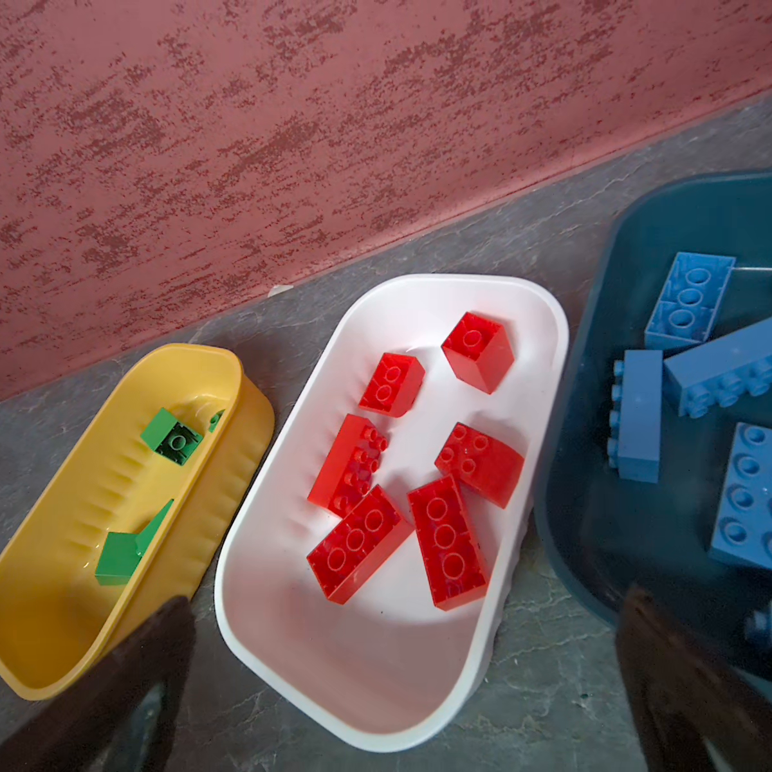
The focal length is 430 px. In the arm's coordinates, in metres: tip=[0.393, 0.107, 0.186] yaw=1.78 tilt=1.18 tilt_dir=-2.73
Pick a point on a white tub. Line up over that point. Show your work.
White tub: pixel (358, 667)
Going straight down, the gripper lands at: (544, 685)
Offset right in the image ≈ -0.101 m
Offset up in the image ≈ 0.011 m
Image right, in the arm's axes = (cos(yaw), sin(yaw)) = (cos(1.78), sin(1.78)) = (-0.208, 0.978)
Image up, in the arm's axes = (-sin(yaw), cos(yaw)) = (-0.978, -0.208)
Move = offset right * image right + offset up * image up = -0.101 * (-0.208, 0.978) + 0.011 * (-0.978, -0.208) = (0.010, -0.101) m
Target = tip + move = (0.393, 0.107) + (0.010, -0.101) = (0.403, 0.006) m
Length of the move = sqrt(0.010^2 + (-0.101)^2) = 0.101 m
Lined up to begin with (within 0.02 m)? 0.101 >= 0.02, so no
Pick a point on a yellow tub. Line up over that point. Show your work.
Yellow tub: pixel (71, 603)
Going straight down, the gripper lands at: (544, 685)
Offset right in the image ≈ -0.378 m
Offset up in the image ≈ 0.067 m
Image right, in the arm's axes = (cos(yaw), sin(yaw)) = (cos(1.78), sin(1.78)) = (-0.208, 0.978)
Image up, in the arm's axes = (-sin(yaw), cos(yaw)) = (-0.978, -0.208)
Move = offset right * image right + offset up * image up = -0.378 * (-0.208, 0.978) + 0.067 * (-0.978, -0.208) = (0.013, -0.384) m
Target = tip + move = (0.393, 0.107) + (0.013, -0.384) = (0.406, -0.277) m
Length of the move = sqrt(0.013^2 + (-0.384)^2) = 0.384 m
Lined up to begin with (within 0.02 m)? 0.384 >= 0.02, so no
